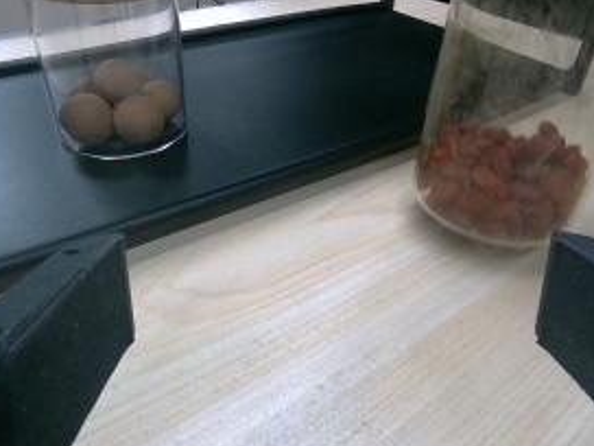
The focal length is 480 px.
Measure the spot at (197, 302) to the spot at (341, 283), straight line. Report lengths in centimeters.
My estimate is 5.3 centimeters.
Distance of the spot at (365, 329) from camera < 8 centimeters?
No.
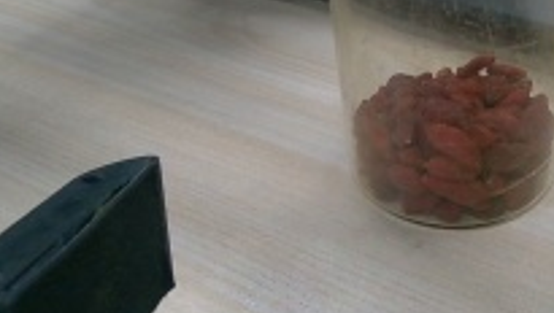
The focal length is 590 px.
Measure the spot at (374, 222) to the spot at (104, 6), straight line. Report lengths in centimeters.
My estimate is 20.1 centimeters.
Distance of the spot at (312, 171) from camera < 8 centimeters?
No.
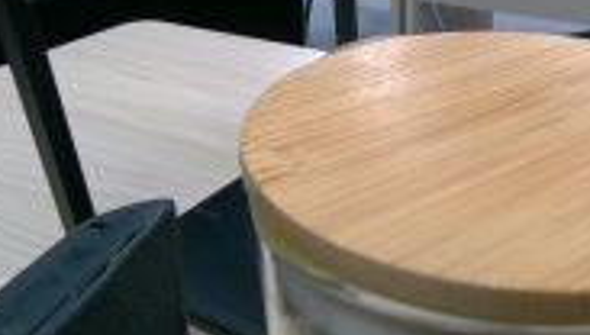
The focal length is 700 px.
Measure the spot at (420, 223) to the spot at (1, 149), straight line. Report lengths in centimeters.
My estimate is 43.0 centimeters.
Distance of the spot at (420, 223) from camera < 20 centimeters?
Yes.
